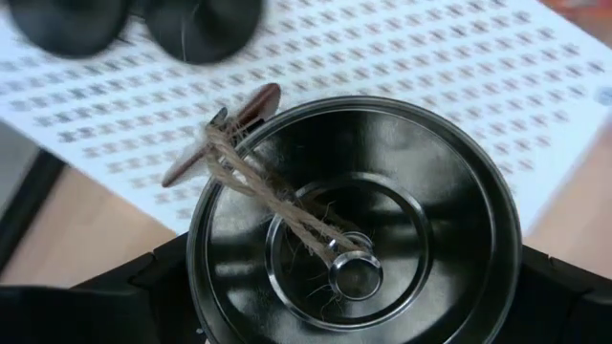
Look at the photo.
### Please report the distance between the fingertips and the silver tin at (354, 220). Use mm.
~25 mm

